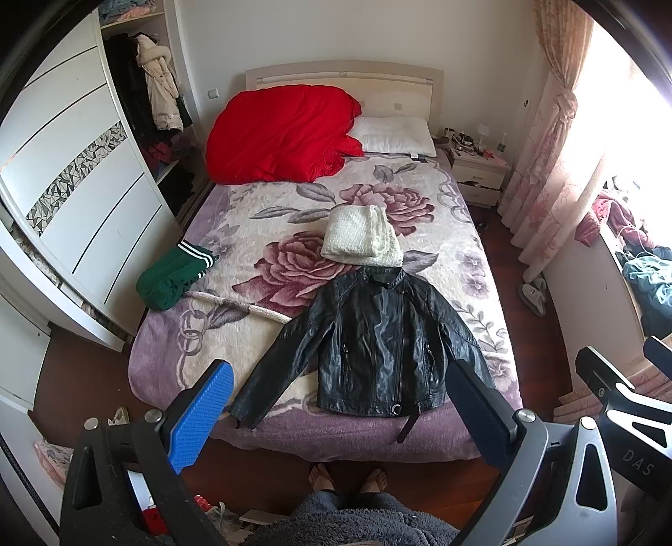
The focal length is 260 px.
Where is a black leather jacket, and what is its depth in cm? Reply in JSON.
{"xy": [378, 336], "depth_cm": 71.6}
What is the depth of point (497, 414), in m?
0.068
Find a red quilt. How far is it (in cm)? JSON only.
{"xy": [281, 134], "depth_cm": 113.8}
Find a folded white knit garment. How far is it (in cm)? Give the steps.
Pixel: (361, 237)
Edge pixels: (324, 233), (396, 236)
Apparent span = √((396 − 324)² + (236 − 233)²) = 72 px
Real span ≈ 25.3 cm
Distance = focal length × real span ÷ apparent span = 260 × 25.3 ÷ 72 = 91.4 cm
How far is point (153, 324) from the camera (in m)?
0.810
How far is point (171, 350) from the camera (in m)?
0.749
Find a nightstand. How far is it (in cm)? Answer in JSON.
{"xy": [479, 172], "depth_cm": 141.1}
